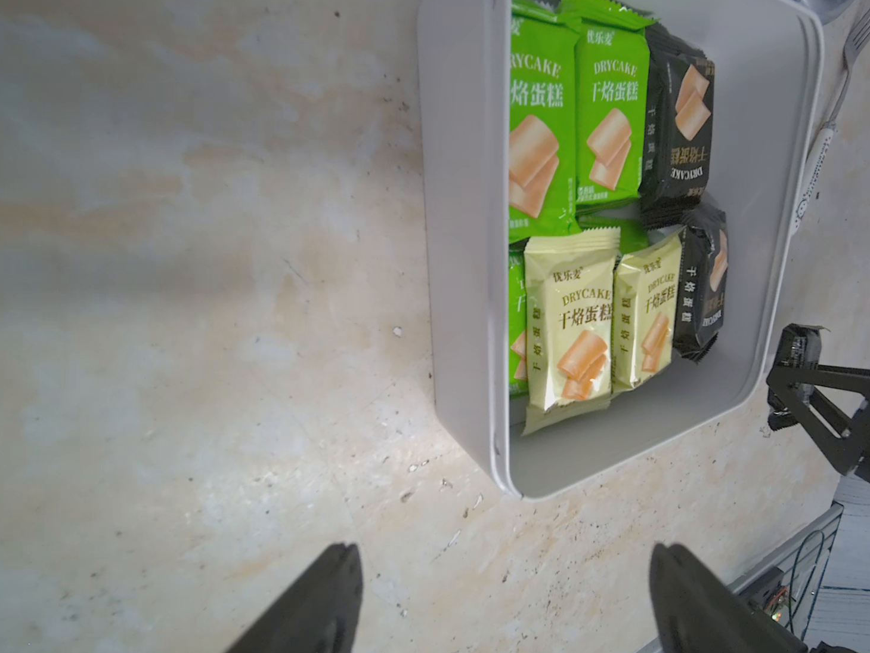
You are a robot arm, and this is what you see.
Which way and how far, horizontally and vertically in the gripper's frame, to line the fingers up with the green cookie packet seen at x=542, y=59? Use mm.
Right by 18 millimetres, up by 101 millimetres
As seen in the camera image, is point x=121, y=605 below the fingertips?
Yes
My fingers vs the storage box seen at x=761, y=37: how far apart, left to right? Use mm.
Right by 127 millimetres
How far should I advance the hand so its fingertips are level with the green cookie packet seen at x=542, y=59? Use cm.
About 9.8 centimetres
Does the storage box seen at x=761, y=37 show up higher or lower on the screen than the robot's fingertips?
Higher
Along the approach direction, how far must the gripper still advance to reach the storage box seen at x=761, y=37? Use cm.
About 16.1 centimetres
